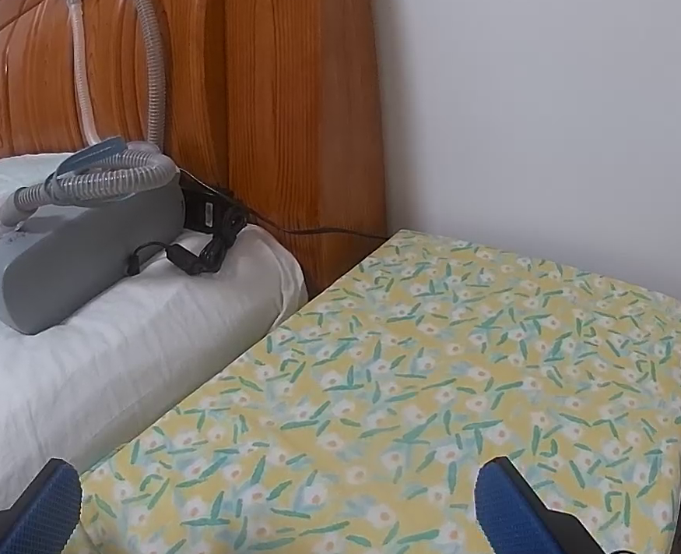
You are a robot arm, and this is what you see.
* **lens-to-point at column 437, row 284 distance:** 520 mm.
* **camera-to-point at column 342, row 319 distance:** 475 mm.
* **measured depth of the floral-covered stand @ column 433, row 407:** 370 mm.
